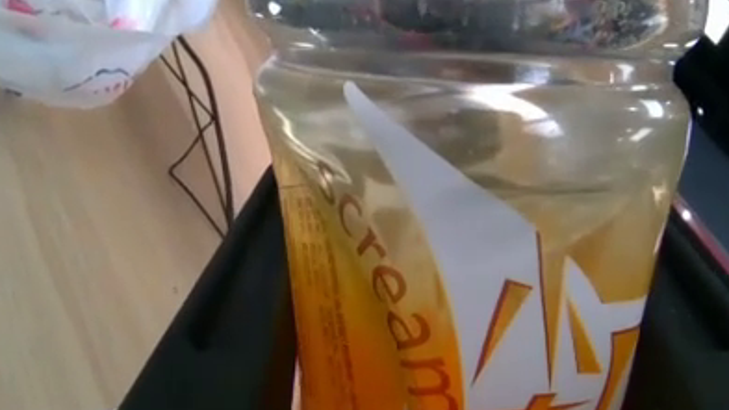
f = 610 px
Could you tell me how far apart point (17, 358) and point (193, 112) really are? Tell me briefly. 39.0 cm or so.
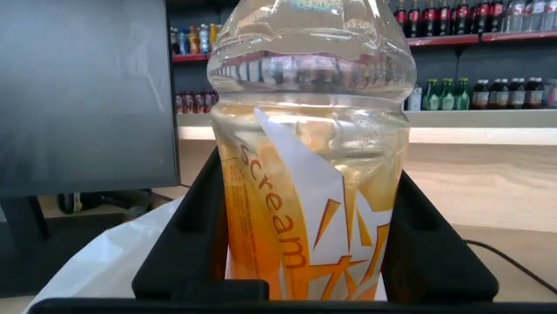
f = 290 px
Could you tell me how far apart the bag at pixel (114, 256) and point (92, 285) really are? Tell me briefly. 1.7 cm or so.
